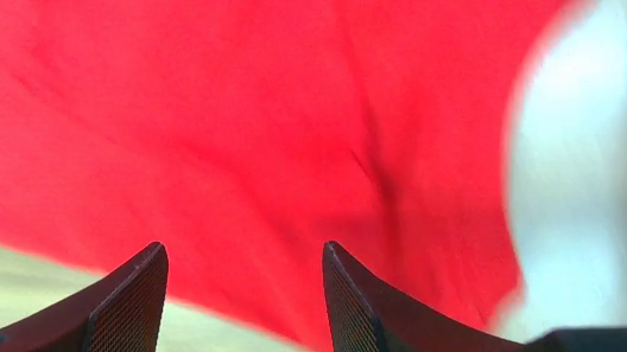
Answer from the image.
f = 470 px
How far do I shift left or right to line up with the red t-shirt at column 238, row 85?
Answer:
Left: 4 mm.
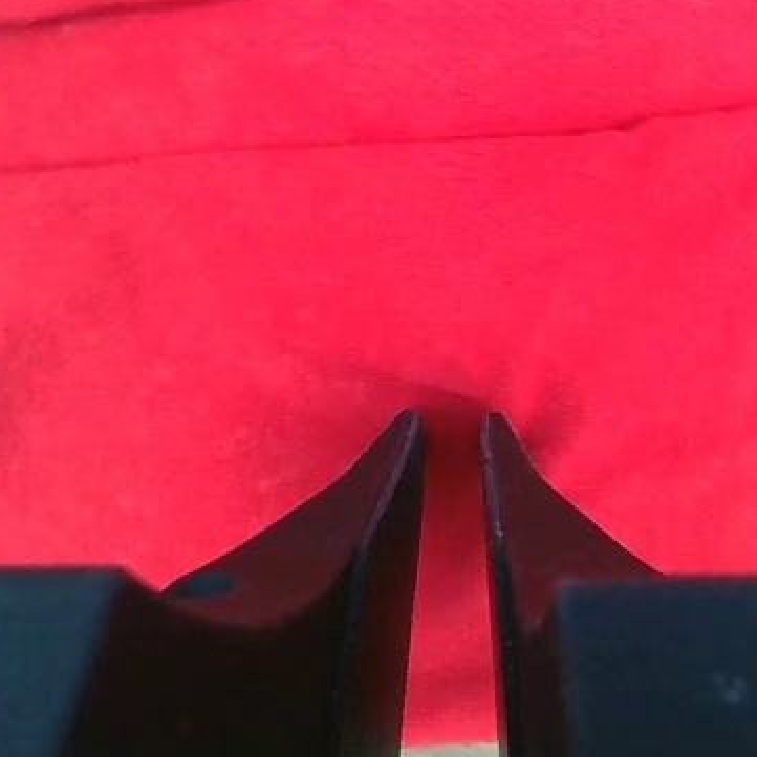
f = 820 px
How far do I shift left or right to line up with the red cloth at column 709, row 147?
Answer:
Right: 49 mm.
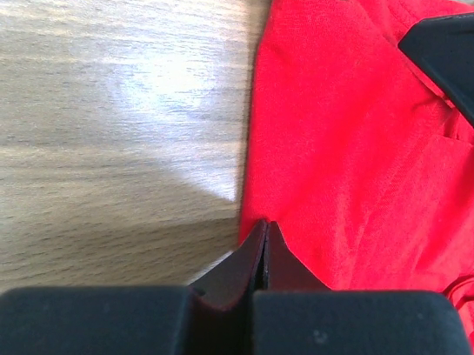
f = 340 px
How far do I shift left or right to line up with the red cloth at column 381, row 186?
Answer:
Right: 61 mm.
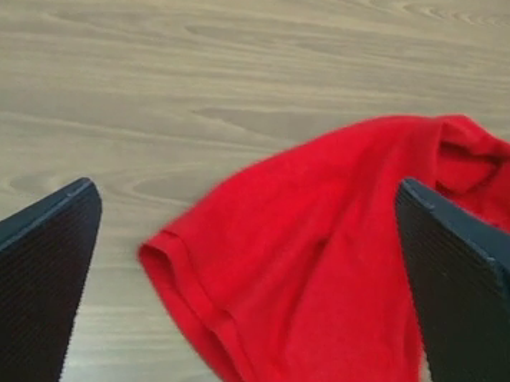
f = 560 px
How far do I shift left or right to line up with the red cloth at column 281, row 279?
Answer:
Right: 17 mm.
